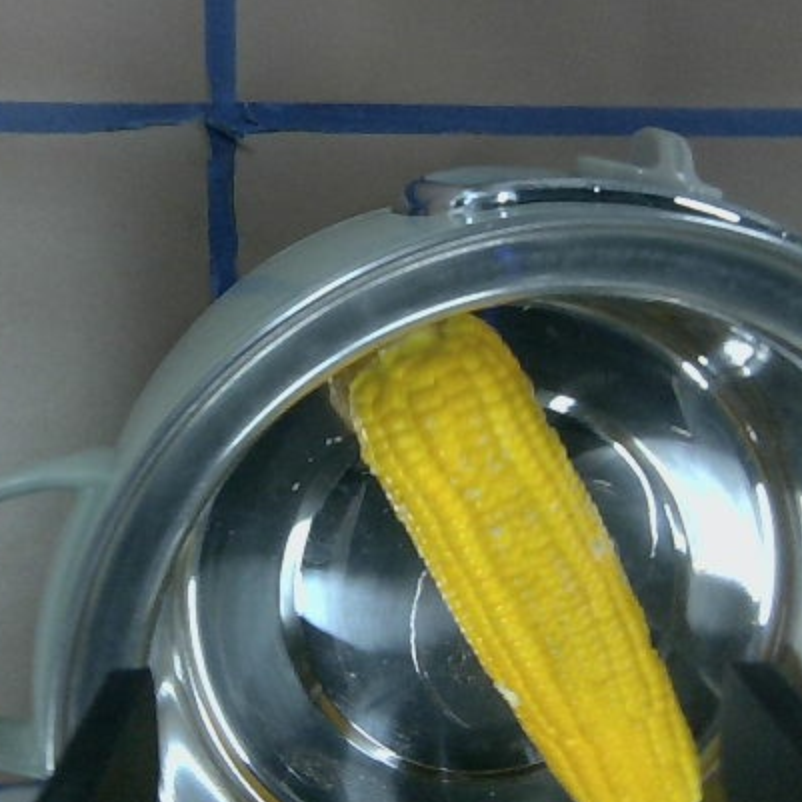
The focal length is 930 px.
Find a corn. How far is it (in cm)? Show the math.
Pixel: (463, 451)
Opposite edges: (460, 629), (612, 549)
Size in pixels = sqrt((612 - 460)^2 + (629 - 549)^2) = 172 px
Actual size: about 4.7 cm
Depth = focal length * actual size / size in pixels = 930 * 4.7 / 172 = 25.4 cm
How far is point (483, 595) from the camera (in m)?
0.248
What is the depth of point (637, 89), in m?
0.325
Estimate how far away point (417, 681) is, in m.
0.313
